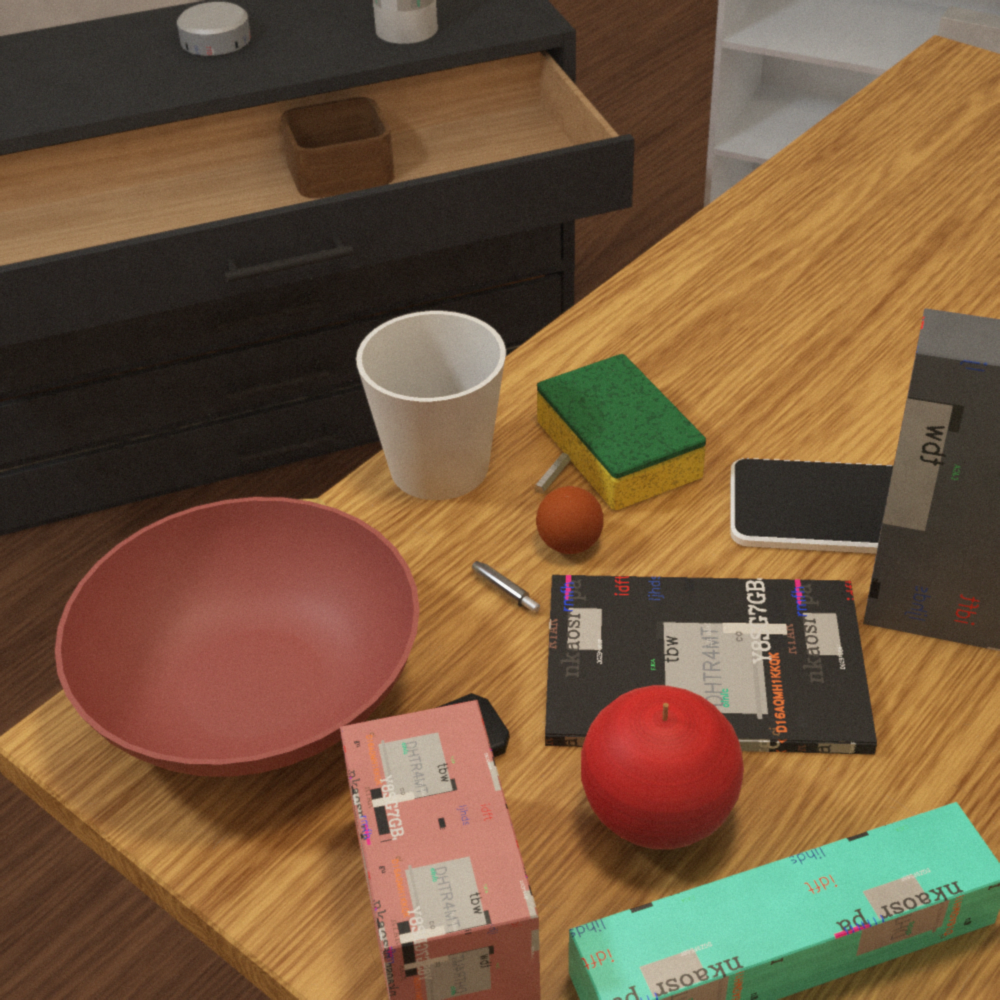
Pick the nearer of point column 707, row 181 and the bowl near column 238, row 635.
bowl near column 238, row 635

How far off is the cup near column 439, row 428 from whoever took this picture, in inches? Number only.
34.5

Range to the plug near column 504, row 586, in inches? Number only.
33.8

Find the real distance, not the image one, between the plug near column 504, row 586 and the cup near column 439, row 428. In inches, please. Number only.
3.9

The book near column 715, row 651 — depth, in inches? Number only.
32.1

